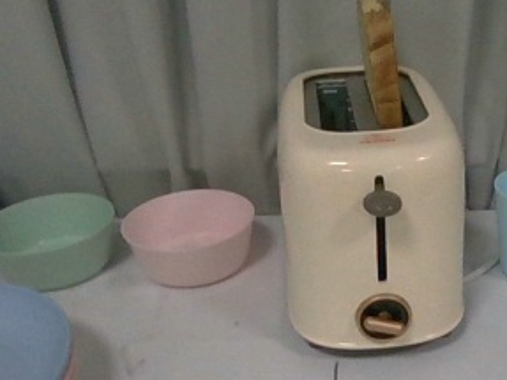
Q: How long is the cream toaster at x=371, y=197 in reality, in centimeters? Number only.
A: 19.7
Q: Hey, how wide's the cream toaster at x=371, y=197, in centimeters? Number only.
A: 12.6
Q: distance camera the cream toaster at x=371, y=197
Answer in centimeters. Number only.
A: 44.1
